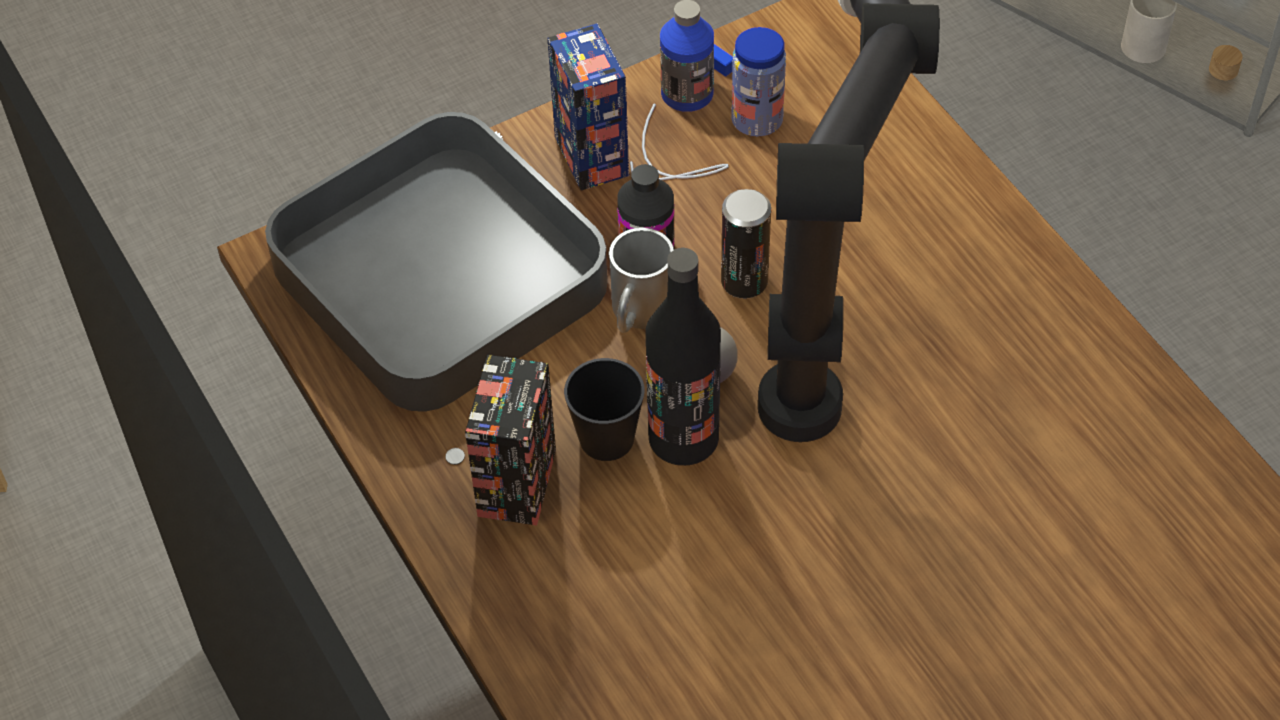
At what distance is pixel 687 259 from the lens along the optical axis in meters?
2.119

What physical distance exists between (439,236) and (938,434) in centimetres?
61.7

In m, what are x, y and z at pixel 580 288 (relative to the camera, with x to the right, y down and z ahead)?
(-0.065, -0.079, 2.418)

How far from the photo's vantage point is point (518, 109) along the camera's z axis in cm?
374.8

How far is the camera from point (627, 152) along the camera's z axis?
2.546m

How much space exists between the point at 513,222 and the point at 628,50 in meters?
1.347

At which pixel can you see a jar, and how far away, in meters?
(758, 81), 2.531 meters

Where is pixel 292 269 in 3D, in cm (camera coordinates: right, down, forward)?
(-38.3, -10.0, 242.9)

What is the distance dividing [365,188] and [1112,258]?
1452 mm

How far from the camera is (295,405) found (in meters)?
3.390

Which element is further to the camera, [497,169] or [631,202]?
[497,169]

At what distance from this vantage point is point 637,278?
2.376 metres

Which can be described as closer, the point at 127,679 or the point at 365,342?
the point at 365,342

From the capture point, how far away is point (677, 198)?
8.398 ft

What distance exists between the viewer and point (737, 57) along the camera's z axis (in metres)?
2.527

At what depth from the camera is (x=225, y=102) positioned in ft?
12.369

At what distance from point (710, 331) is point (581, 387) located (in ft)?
0.654

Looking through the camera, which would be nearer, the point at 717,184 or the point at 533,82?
the point at 717,184
